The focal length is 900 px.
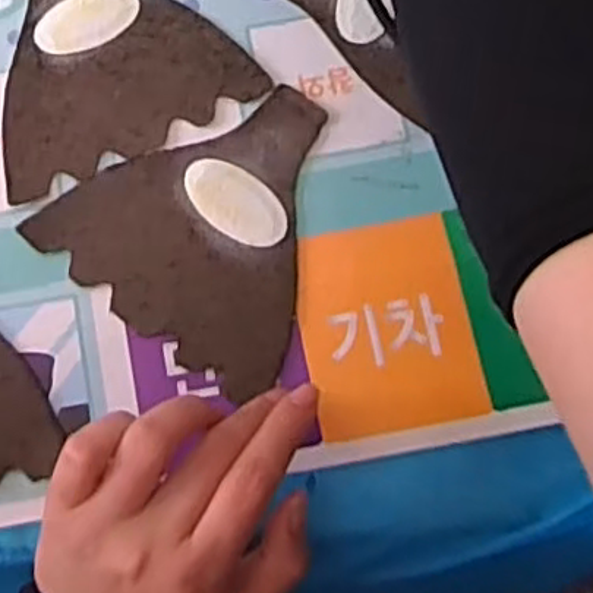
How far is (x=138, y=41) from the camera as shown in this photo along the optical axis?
0.40m

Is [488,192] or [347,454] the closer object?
[488,192]

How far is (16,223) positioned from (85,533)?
0.451 ft

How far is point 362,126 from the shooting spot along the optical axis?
405 millimetres

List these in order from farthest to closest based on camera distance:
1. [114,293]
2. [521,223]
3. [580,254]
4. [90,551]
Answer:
[114,293] → [90,551] → [521,223] → [580,254]

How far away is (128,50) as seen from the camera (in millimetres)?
401

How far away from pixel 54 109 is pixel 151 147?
0.05 meters

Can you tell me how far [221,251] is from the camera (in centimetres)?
38.9

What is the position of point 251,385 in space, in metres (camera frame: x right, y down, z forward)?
(-0.020, 0.036, 0.384)

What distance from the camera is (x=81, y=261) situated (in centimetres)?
38.5

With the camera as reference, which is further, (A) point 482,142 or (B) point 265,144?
(B) point 265,144

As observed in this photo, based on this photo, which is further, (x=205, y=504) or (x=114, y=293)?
(x=114, y=293)

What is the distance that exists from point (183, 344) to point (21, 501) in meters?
0.09

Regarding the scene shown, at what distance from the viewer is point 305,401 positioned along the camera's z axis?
13.93 inches

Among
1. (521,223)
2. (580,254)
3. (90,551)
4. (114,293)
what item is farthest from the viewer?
(114,293)

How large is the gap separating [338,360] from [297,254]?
0.158 ft

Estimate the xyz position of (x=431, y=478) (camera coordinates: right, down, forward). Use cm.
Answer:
(5.3, 7.2, 38.7)

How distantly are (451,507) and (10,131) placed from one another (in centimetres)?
24.7

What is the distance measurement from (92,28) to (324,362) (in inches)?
7.23

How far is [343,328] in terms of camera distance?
391 mm

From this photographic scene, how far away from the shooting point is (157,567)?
31.8 cm

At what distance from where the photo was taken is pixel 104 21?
401mm

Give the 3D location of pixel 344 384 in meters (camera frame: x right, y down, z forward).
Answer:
(0.019, 0.036, 0.388)
